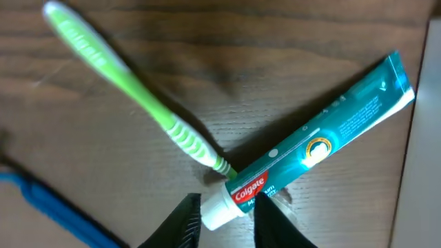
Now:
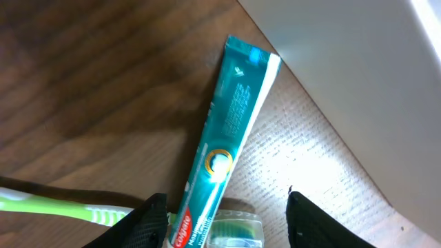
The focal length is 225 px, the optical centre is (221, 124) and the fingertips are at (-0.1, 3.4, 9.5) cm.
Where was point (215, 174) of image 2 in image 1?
[309, 159]
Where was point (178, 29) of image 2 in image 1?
[364, 14]
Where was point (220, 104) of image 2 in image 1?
[351, 103]
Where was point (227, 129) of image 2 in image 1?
[343, 128]
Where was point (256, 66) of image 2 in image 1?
[395, 91]
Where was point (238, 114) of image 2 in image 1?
[359, 122]
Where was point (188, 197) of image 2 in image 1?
[272, 163]
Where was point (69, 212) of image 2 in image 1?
[151, 108]
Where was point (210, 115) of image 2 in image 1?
[336, 106]
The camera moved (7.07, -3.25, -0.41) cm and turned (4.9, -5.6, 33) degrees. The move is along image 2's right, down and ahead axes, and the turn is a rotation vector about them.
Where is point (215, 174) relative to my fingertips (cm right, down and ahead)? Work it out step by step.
In image 1: (309, 159)
Lens distortion: small
Without the rotation = (309, 159) rotated by (-4.9, 5.6, -33) degrees = (346, 117)
Shift in x = 346 − 215 = 131 px
Pixels from centre = 346 − 221 = 125 px
Depth = (focal length × move right − pixels from centre × move ahead) ÷ shift = (225 × 7.07 − 125 × (-0.41)) ÷ 131 = (1590.75 − (-51.25)) ÷ 131 = 1642 ÷ 131 = 12.5 cm
Right of the camera = (x − centre x) × depth ÷ focal length = (215 − 221) × 12.5 ÷ 225 = -0.3 cm
Down from the camera = (y − centre y) × depth ÷ focal length = (174 − 124) × 12.5 ÷ 225 = 2.8 cm
Offset = (right, down, depth) − fingertips = (-0.3, 2.8, 12.5) − (-0.1, 3.4, 9.5) = (-0.2, -0.6, 3.0) cm
Between the fingers? no
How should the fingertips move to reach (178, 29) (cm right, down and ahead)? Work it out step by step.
In image 1: (364, 14)
Lens distortion: small
Without the rotation = (364, 14) rotated by (-4.9, 5.6, -33) degrees = (307, -34)
Shift in x = 307 − 178 = 129 px
Pixels from centre = 307 − 221 = 86 px
Depth = (focal length × move right − pixels from centre × move ahead) ÷ shift = (225 × 7.07 − 86 × (-0.41)) ÷ 129 = (1590.75 − (-35.26)) ÷ 129 = 1626.01 ÷ 129 = 12.6 cm
Right of the camera = (x − centre x) × depth ÷ focal length = (178 − 221) × 12.6 ÷ 225 = -2.4 cm
Down from the camera = (y − centre y) × depth ÷ focal length = (29 − 124) × 12.6 ÷ 225 = -5.3 cm
Offset = (right, down, depth) − fingertips = (-2.4, -5.3, 12.6) − (-0.1, 3.4, 9.5) = (-2.3, -8.7, 3.1) cm
Between the fingers? no
